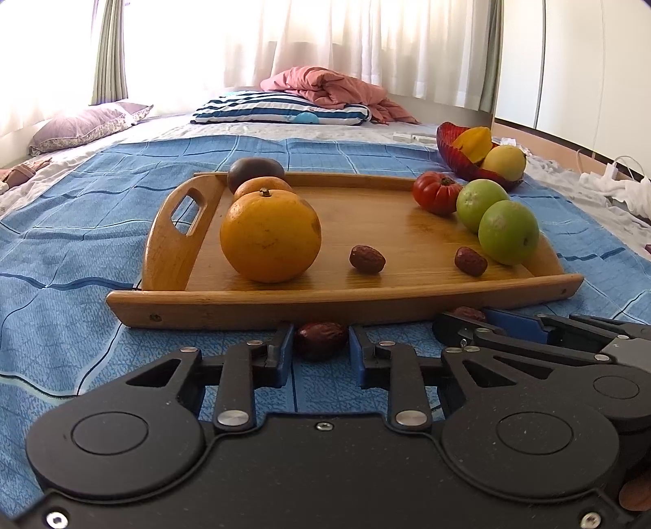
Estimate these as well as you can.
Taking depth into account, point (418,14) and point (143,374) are 199.4 cm apart.
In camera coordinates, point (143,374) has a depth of 7.4 cm.
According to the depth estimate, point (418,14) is 129.4 cm from the camera.
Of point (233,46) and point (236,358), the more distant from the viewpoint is point (233,46).
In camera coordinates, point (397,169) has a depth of 51.7 cm.
